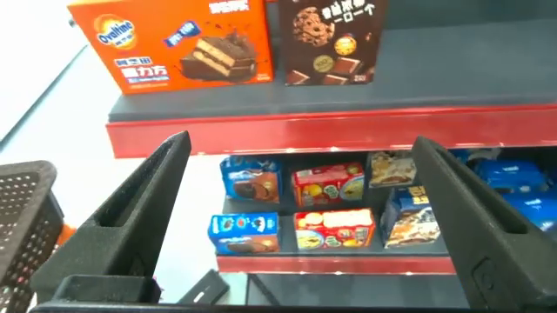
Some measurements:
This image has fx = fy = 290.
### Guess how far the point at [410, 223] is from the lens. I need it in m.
About 0.506 meters.

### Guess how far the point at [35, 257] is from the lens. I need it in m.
About 0.304 meters.

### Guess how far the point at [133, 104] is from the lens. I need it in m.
About 0.296 meters.

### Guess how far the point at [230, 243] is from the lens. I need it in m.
About 0.553 meters.

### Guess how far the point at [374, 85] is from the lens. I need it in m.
About 0.277 meters.

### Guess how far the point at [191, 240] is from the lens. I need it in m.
About 1.141 meters.

